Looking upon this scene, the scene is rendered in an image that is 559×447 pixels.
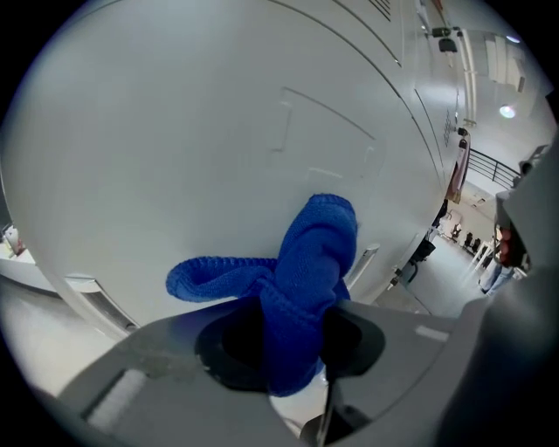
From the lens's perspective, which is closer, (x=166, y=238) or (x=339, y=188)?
(x=166, y=238)

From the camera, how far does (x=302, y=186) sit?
7.3cm

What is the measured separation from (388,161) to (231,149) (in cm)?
12.7

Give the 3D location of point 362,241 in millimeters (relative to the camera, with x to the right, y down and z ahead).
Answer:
(93, 18, 141)

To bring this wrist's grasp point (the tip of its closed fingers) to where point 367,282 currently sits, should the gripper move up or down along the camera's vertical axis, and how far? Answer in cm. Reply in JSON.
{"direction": "down", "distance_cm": 8.0}

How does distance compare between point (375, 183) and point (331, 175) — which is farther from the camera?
point (375, 183)

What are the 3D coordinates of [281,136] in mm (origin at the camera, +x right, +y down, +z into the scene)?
(0, -41, 54)

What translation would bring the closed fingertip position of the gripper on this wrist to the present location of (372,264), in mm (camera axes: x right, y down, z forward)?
(155, 16, 98)

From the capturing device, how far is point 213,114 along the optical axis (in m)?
0.039

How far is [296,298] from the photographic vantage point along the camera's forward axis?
0.236 ft

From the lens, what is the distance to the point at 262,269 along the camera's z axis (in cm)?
8.6

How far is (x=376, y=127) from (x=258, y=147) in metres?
0.087

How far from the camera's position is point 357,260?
16.2 centimetres

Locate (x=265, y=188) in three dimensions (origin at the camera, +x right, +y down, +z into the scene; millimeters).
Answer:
(-9, -19, 65)

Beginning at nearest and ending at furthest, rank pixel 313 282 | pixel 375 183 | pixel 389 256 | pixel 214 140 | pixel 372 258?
1. pixel 214 140
2. pixel 313 282
3. pixel 375 183
4. pixel 372 258
5. pixel 389 256

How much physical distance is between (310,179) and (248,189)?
0.035m

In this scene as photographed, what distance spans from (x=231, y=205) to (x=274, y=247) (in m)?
0.044

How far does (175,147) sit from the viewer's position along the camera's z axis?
0.130 feet

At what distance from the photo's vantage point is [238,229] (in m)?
0.071

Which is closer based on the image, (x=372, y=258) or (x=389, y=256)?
(x=372, y=258)

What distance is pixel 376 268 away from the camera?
9.36 inches

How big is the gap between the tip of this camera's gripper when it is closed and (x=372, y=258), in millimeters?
165

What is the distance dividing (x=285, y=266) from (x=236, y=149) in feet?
0.231

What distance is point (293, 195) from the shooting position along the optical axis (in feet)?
0.241

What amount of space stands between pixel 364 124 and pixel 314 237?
0.278ft

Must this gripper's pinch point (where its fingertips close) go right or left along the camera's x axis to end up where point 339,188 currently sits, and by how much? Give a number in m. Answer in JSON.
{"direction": "right", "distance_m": 0.031}

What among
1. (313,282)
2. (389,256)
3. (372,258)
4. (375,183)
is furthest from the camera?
(389,256)
